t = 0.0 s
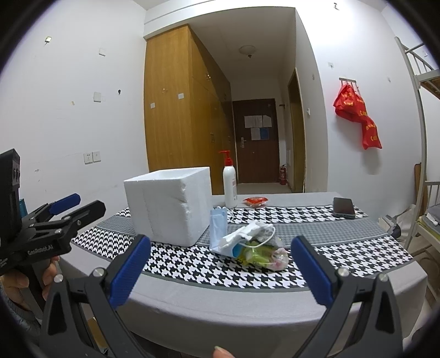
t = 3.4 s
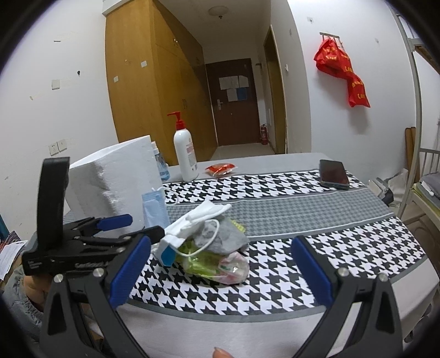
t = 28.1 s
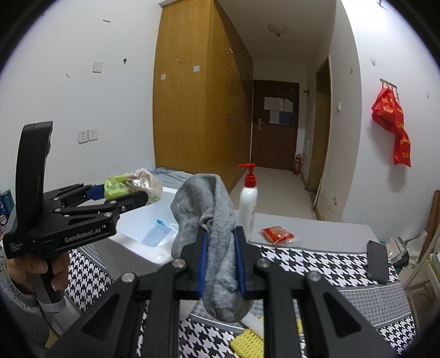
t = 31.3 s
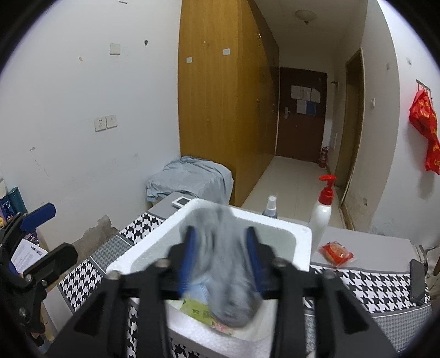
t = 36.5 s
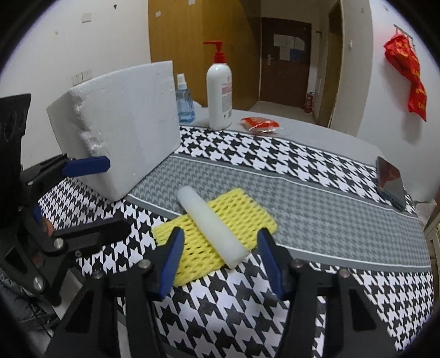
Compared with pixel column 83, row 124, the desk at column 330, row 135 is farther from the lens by 23 centimeters.
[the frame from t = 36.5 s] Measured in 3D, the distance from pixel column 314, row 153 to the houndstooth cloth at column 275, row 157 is 9 centimeters.
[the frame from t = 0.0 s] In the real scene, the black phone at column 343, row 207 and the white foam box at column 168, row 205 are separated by 53 centimeters, point to point.
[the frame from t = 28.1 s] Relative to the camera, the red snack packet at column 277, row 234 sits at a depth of 41 centimeters.
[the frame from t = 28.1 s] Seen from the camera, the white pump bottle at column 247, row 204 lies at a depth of 37 centimeters.
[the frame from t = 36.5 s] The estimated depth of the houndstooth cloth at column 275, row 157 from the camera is 27 centimeters.
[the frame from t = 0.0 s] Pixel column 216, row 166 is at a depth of 241 centimeters.
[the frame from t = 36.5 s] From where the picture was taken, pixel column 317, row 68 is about 231 centimeters away.
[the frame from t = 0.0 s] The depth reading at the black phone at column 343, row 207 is 45 centimeters.
